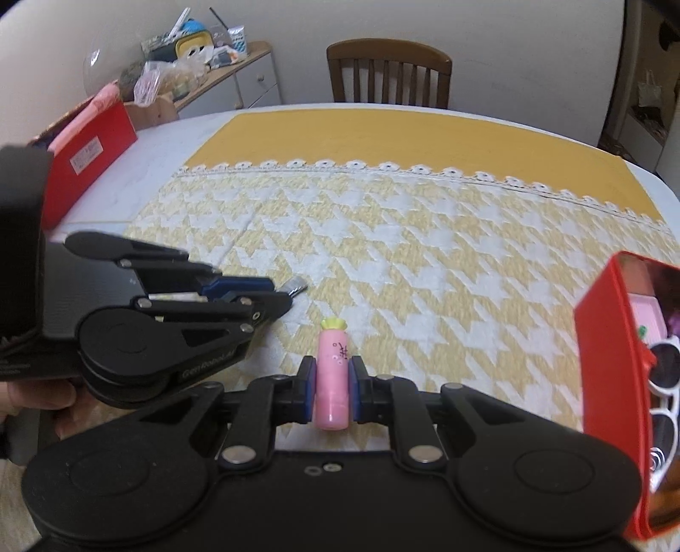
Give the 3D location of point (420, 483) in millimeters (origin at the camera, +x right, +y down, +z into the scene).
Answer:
(16, 36, 49)

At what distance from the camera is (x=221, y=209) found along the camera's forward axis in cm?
31.2

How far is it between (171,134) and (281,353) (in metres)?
0.53

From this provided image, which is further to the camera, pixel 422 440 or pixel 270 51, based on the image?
pixel 270 51

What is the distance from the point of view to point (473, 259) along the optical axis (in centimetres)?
23.6

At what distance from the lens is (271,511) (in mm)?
42

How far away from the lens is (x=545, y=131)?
370 mm

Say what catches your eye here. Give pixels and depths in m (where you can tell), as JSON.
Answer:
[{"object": "yellow-green cap", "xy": [333, 324]}, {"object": "red box", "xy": [603, 339], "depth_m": 0.146}]

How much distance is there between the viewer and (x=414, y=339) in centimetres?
20.3

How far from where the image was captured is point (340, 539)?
0.04m

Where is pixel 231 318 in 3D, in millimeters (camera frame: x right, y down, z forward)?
(-55, 15, 165)

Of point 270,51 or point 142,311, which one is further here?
point 270,51

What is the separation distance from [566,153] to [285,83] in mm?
1044

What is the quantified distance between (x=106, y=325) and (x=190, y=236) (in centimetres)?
20.5

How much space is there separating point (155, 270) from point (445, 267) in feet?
0.67

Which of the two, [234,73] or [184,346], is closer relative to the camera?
[184,346]

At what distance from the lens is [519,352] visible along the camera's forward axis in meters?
0.18

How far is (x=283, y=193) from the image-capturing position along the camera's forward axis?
312mm
